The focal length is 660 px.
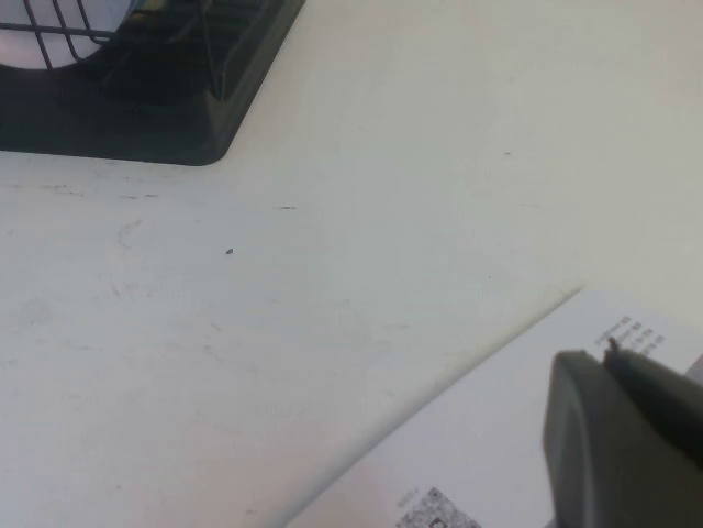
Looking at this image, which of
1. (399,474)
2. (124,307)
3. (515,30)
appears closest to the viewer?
(399,474)

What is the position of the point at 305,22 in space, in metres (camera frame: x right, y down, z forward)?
(-0.031, -0.224, 0.583)

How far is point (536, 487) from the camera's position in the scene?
8.99 inches

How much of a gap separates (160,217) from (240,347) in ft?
0.368

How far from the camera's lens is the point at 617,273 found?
1.060ft

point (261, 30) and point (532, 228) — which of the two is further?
point (261, 30)

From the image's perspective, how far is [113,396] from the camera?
27.1 cm

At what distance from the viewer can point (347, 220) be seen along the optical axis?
36.1 centimetres

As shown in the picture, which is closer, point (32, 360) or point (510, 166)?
point (32, 360)

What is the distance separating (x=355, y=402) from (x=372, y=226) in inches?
4.72

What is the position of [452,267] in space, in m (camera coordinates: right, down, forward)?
(0.055, -0.005, 0.329)

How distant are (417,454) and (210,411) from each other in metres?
0.084

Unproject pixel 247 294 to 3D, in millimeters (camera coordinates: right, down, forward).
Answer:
(-45, 8, 316)

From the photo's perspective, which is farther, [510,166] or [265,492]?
[510,166]

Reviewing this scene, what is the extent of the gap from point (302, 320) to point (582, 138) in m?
0.236

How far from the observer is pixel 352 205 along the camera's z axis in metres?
0.372

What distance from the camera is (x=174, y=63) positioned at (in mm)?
407

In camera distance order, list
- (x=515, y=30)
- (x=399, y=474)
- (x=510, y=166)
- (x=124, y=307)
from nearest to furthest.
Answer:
(x=399, y=474), (x=124, y=307), (x=510, y=166), (x=515, y=30)

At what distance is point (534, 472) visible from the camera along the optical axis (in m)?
0.233

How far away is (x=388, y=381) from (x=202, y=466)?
8.1 cm

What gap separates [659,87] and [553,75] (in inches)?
2.90

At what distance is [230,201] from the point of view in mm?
376

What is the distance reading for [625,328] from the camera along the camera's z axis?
0.955 feet
